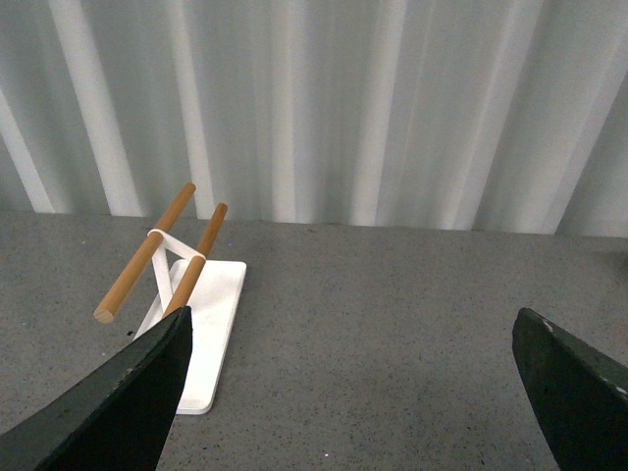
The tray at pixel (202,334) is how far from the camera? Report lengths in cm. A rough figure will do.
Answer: 45 centimetres
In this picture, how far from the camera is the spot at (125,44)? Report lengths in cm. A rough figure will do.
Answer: 55 centimetres
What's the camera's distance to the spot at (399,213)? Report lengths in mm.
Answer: 687 millimetres
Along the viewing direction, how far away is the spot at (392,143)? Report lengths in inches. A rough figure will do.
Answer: 24 inches
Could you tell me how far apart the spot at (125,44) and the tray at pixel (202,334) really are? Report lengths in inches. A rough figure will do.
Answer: 17 inches
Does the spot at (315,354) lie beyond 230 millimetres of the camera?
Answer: Yes
